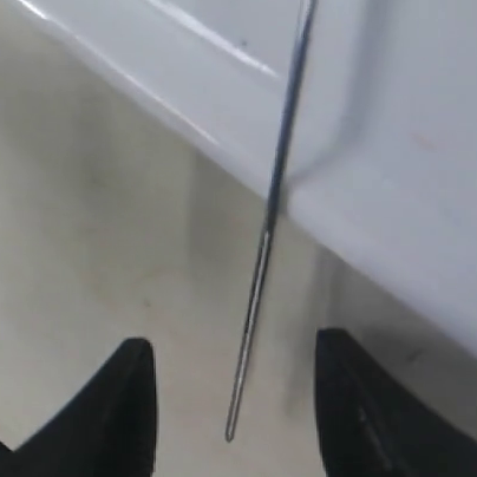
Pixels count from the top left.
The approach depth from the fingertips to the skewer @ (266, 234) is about 17mm.
